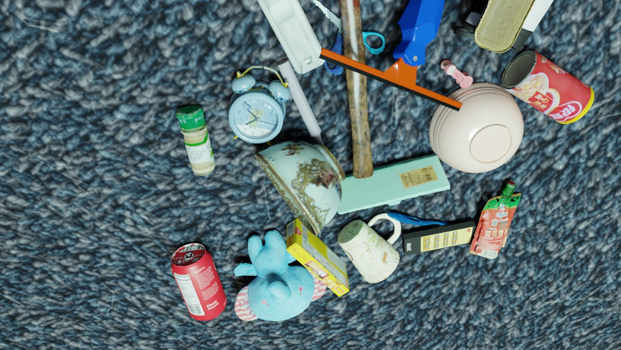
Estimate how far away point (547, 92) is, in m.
0.64
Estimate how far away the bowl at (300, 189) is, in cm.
69.7
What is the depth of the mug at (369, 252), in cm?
81.7
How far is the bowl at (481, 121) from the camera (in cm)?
70.7
